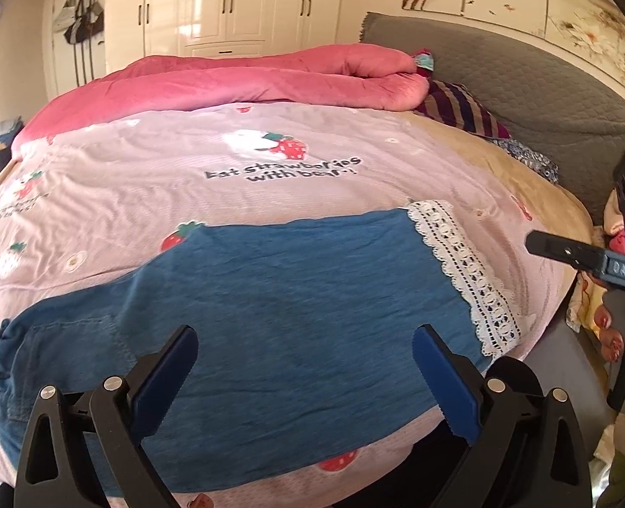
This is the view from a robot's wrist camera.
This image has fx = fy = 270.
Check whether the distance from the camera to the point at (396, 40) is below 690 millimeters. nope
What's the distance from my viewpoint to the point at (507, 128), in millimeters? 926 millimeters
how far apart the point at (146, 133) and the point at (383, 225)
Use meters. 0.535 meters
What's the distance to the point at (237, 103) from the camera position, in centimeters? 60.7 centimeters
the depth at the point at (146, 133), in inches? 18.2 inches
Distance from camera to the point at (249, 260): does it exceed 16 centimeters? yep
